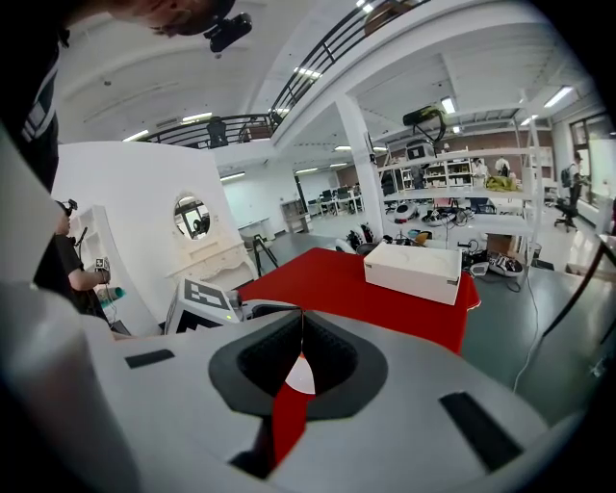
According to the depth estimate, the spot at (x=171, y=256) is 1.42 metres from the camera.
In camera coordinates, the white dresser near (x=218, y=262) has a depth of 1.49 metres.
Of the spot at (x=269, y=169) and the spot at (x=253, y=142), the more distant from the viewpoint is the spot at (x=269, y=169).
